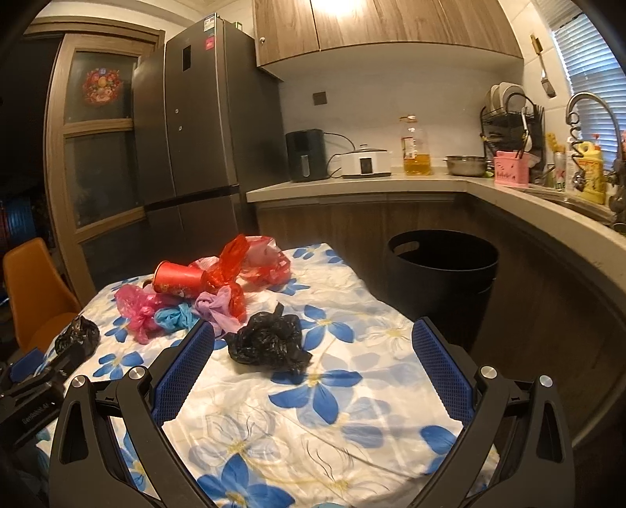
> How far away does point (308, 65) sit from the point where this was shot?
The distance from the camera to point (308, 65) is 112 cm.
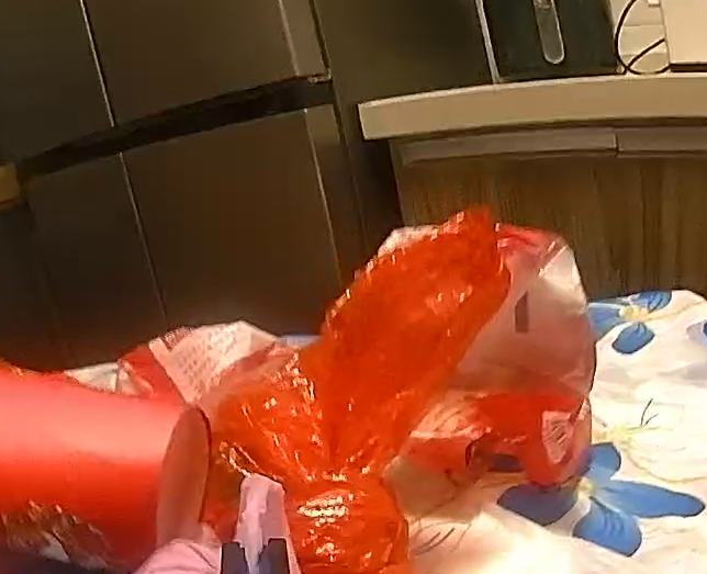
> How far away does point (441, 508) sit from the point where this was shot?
The distance from the camera to point (441, 508) is 26 cm.
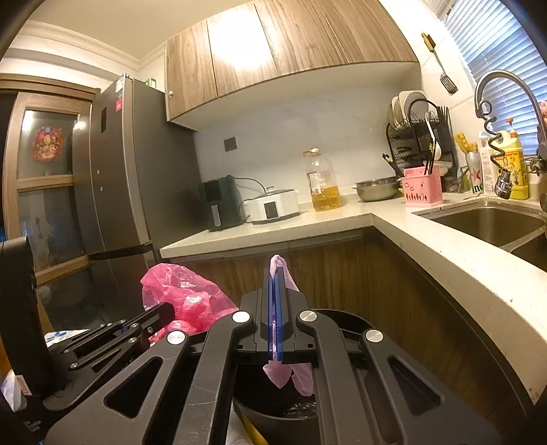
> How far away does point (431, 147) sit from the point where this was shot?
The distance from the camera to point (431, 147) is 49 cm.
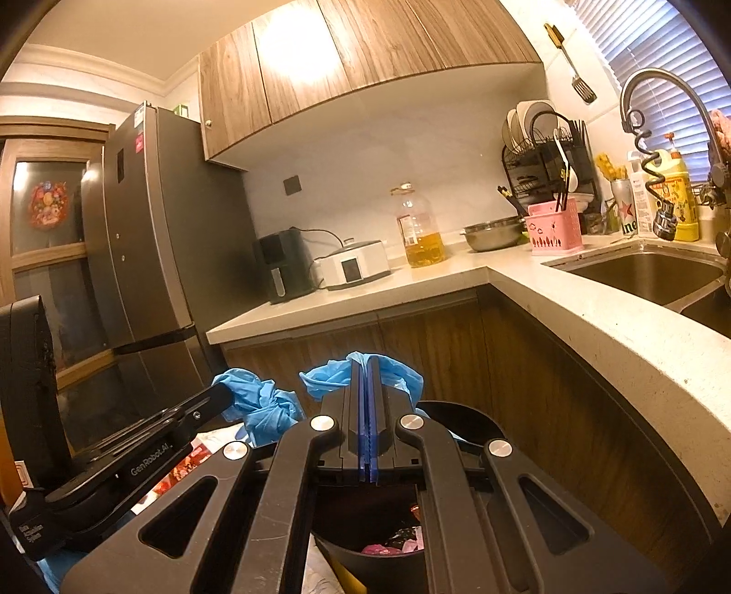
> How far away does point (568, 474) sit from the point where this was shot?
The distance from the camera to point (568, 474) is 32 cm.
